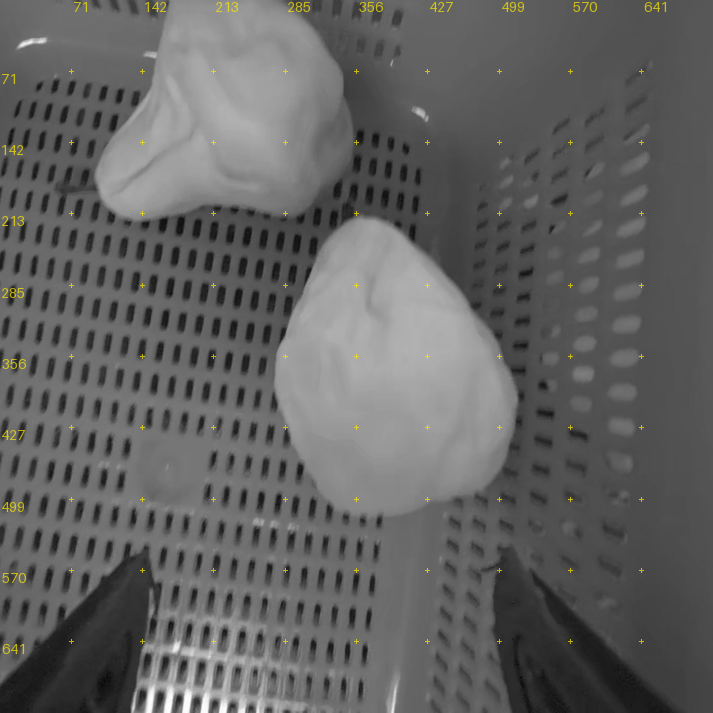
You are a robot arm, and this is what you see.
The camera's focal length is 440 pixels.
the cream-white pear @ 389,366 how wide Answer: Maybe 0.06 m.
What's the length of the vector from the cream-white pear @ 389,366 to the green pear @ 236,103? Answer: Around 0.08 m, point to point.
